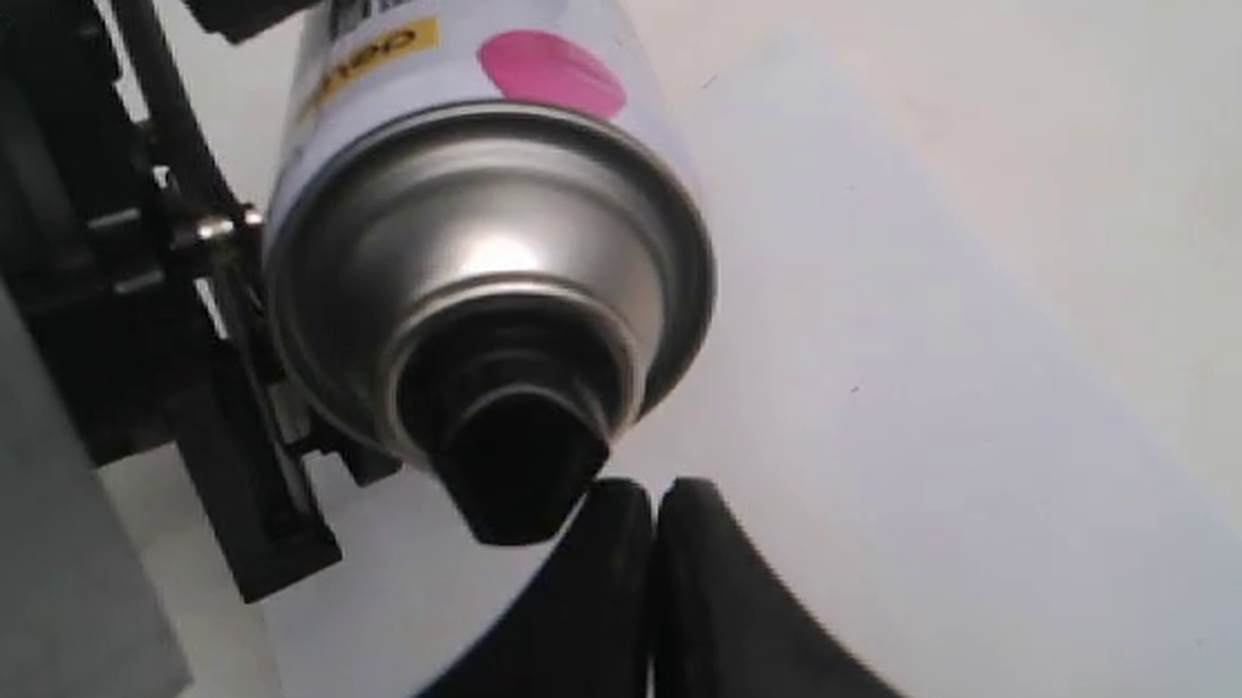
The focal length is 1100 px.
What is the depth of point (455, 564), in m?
0.299
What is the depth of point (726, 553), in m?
0.098
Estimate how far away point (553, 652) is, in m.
0.080
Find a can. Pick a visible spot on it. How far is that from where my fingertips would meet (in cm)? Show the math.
Where the fingertips would meet: at (651, 617), depth ≈ 12.0 cm
Can: at (482, 133), depth ≈ 13.6 cm
Forward = object depth − fingertip depth = 13.6 − 12.0 = 1.6 cm
Right of the fingertips ≈ -2.1 cm
Down from the fingertips ≈ -5.5 cm
Total distance = √(forward² + right² + down²) = √(1.6² + (-2.1)² + (-5.5)²) = 6.1 cm
